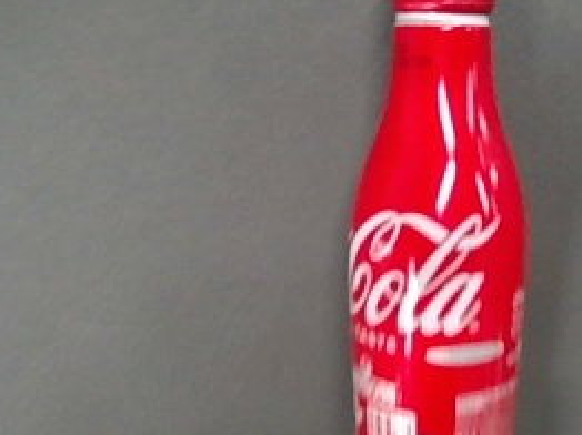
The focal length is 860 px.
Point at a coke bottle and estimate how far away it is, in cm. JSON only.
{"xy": [429, 309], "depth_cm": 22.9}
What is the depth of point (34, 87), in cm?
26.7
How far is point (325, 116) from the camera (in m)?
0.272
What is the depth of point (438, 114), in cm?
22.6
